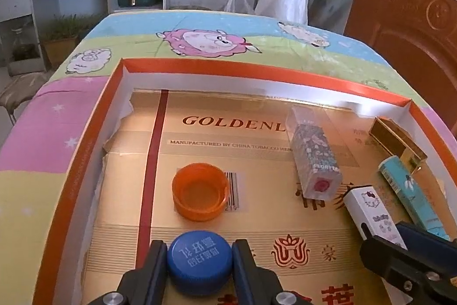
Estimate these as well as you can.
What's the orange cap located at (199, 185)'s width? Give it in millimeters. It measures about 29 mm.
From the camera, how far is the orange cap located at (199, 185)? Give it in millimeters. The camera is 147 mm from the orange cap located at (199, 185).
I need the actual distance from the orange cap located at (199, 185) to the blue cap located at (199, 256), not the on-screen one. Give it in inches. Roughly 1.8 in.
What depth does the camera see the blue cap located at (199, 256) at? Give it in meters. Roughly 0.113 m from the viewpoint.
